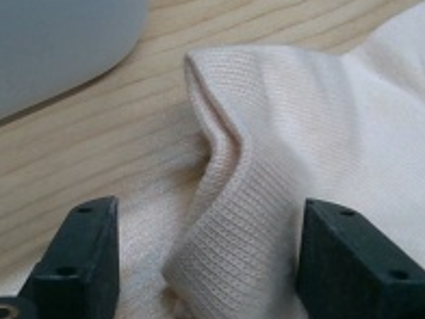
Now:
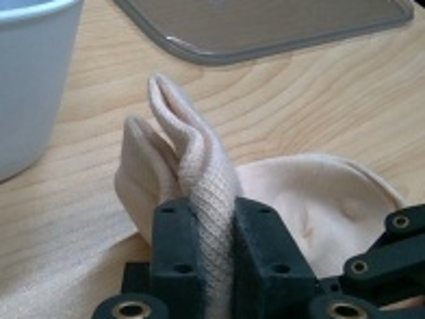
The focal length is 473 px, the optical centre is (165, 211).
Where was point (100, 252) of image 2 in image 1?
hidden
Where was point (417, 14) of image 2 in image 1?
out of view
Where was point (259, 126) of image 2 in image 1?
out of view
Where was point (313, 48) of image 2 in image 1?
out of view
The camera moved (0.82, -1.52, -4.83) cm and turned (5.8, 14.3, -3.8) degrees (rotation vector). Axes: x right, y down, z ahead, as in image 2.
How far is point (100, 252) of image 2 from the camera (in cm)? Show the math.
In image 1: hidden, so can't triangulate
Depth by eye ~ 18.0 cm
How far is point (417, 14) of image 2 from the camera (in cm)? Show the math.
In image 1: out of view, so can't triangulate
Depth by eye ~ 45.3 cm
